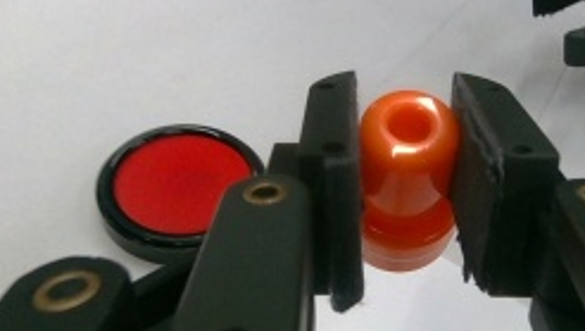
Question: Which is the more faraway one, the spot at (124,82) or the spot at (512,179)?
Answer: The spot at (124,82)

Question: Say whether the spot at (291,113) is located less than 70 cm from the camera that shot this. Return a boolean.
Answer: True

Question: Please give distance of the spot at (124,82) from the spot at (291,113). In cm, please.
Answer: 8.7 cm

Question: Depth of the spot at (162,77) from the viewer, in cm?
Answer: 28.9 cm

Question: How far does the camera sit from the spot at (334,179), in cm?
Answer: 7.9 cm

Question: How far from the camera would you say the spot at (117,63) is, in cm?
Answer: 29.3 cm

